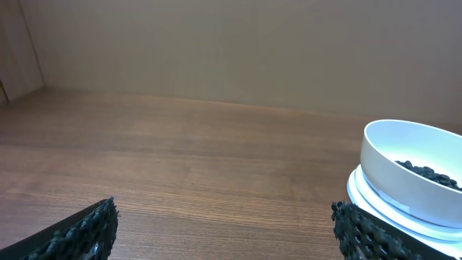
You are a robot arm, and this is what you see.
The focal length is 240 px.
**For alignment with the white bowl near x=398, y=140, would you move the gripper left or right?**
right

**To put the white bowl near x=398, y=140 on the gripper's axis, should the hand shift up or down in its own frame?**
down

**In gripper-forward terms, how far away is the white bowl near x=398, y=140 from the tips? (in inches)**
about 9.7 in

